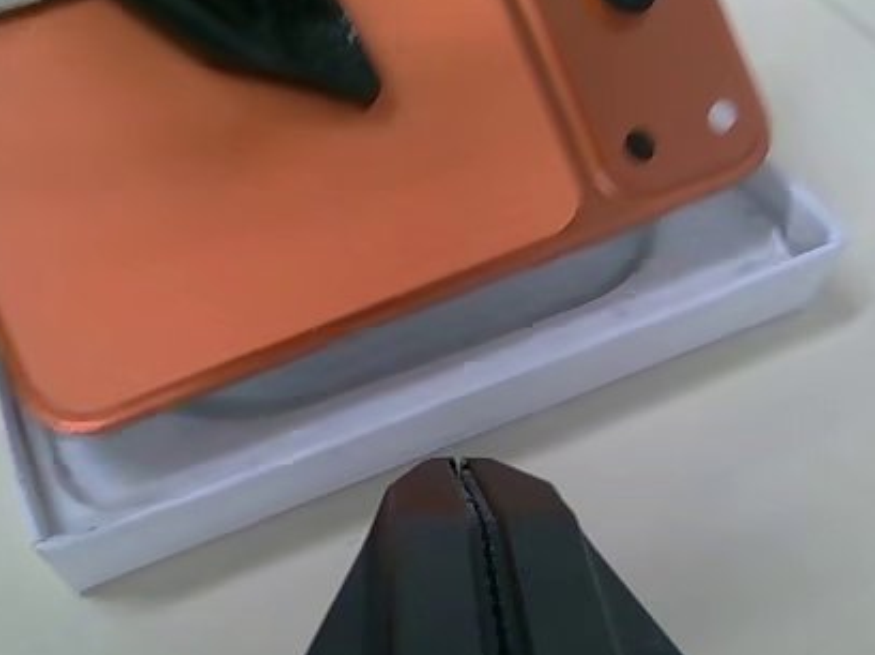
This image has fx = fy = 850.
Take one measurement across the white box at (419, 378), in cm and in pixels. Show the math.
Physical size ≈ 18.2 cm
Edge pixels: (18, 475), (819, 283)
Size in the image = √((819 − 18)² + (475 − 283)²) = 824 px
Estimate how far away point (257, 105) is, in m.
0.154
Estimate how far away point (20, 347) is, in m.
0.145
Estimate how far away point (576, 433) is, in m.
0.182
